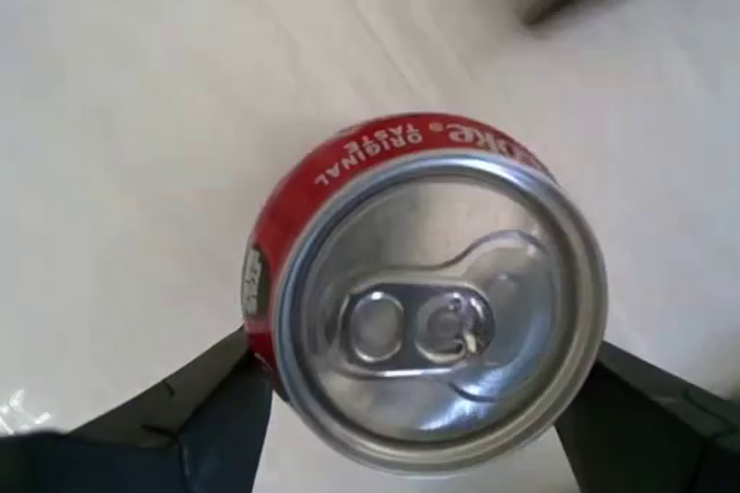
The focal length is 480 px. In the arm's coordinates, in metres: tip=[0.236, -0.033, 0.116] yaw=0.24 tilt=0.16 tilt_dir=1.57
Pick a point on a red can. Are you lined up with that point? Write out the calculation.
Red can: pixel (425, 287)
Where the gripper would land: (416, 345)
Offset right in the picture: about -0.004 m
Offset up in the picture: about 0.023 m
Picture right, in the arm's axes = (cos(yaw), sin(yaw)) = (cos(0.24), sin(0.24)) = (0.971, 0.238)
Picture up, in the arm's axes = (-sin(yaw), cos(yaw)) = (-0.238, 0.971)
Move = offset right * picture right + offset up * picture up = -0.004 * (0.971, 0.238) + 0.023 * (-0.238, 0.971) = (-0.009, 0.021) m
Goal = tip + move = (0.236, -0.033) + (-0.009, 0.021) = (0.227, -0.012) m
Length of the move = sqrt((-0.009)^2 + 0.021^2) = 0.023 m
Lined up (within 0.02 m)? 0.023 >= 0.02, so no
